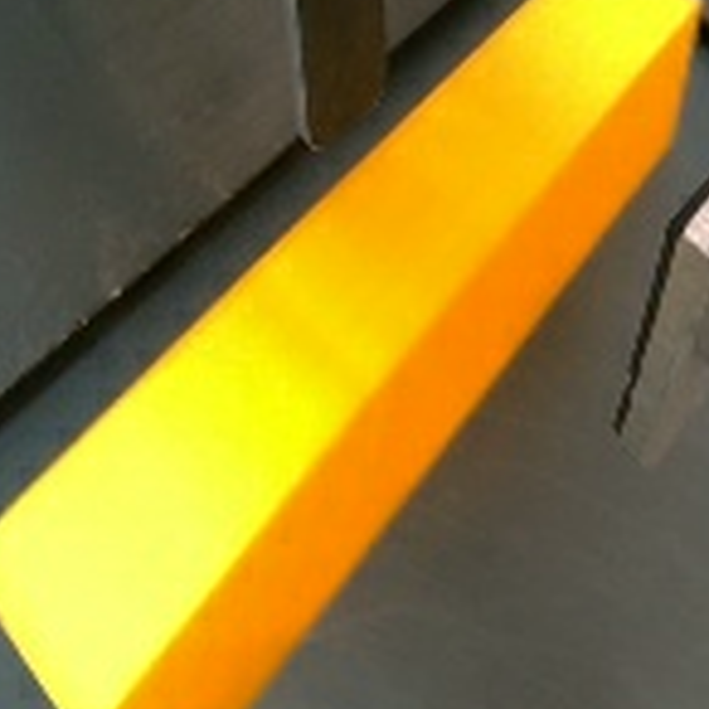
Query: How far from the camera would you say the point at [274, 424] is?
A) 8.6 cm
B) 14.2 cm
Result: B)
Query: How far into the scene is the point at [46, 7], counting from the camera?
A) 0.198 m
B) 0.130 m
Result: A)
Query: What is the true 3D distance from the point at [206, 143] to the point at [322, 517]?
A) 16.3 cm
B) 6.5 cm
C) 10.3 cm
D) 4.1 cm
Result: C)
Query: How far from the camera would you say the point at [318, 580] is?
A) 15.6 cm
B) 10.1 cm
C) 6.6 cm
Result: A)
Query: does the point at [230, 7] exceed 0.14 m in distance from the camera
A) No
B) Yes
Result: B)
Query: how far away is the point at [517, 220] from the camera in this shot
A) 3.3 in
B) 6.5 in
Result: B)
